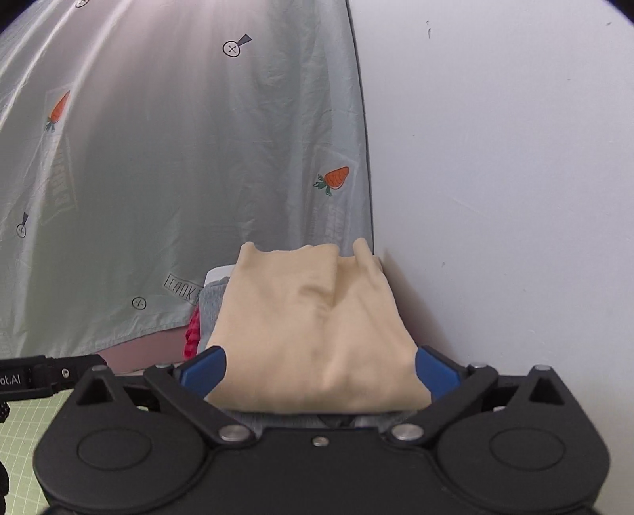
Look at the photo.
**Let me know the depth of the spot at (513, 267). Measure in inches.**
7.2

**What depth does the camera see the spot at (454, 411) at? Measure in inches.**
2.5

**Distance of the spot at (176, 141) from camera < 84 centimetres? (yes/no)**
yes

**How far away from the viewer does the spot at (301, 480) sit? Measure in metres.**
0.044

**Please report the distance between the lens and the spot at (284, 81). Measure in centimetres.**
36.8

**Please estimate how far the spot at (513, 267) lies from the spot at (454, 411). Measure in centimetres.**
16.3

